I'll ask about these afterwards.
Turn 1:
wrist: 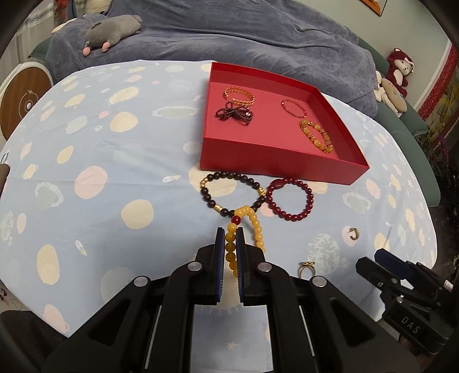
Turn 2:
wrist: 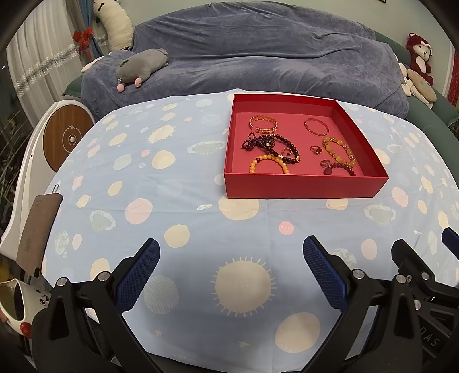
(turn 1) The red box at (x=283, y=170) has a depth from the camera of 20 cm.
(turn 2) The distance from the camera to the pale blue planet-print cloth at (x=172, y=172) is 28 cm.
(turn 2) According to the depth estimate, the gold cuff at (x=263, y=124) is 35 cm from the camera.
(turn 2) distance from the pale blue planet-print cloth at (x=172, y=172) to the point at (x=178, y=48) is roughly 131 cm
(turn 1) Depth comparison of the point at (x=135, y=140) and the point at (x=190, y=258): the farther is the point at (x=135, y=140).
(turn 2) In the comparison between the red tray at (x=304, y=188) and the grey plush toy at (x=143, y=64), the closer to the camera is the red tray.
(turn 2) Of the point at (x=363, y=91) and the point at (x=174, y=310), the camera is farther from the point at (x=363, y=91).
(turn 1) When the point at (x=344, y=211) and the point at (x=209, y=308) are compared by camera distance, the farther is the point at (x=344, y=211).
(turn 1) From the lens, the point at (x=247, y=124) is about 26 cm away.
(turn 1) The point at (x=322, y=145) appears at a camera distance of 28 cm.
